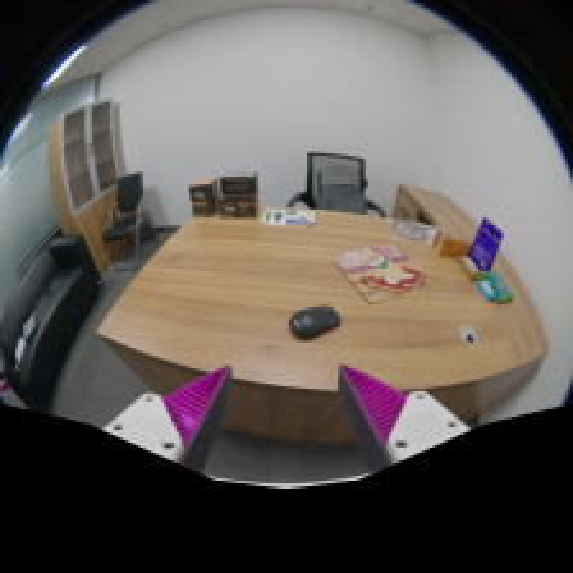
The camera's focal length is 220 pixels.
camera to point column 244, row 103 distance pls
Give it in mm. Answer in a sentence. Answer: Point column 244, row 103 sits 1375mm from the camera.
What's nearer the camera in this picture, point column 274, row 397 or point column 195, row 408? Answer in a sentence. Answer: Between point column 274, row 397 and point column 195, row 408, the one more in the foreground is point column 195, row 408.
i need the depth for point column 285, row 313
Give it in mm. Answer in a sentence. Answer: From the viewpoint of this photo, point column 285, row 313 is 488mm away.
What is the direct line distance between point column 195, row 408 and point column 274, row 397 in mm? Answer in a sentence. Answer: The vector from point column 195, row 408 to point column 274, row 397 has a length of 365mm.
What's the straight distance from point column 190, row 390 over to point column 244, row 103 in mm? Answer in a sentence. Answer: Point column 190, row 390 and point column 244, row 103 are 2046mm apart.
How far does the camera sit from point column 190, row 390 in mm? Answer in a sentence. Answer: The depth of point column 190, row 390 is 115mm.
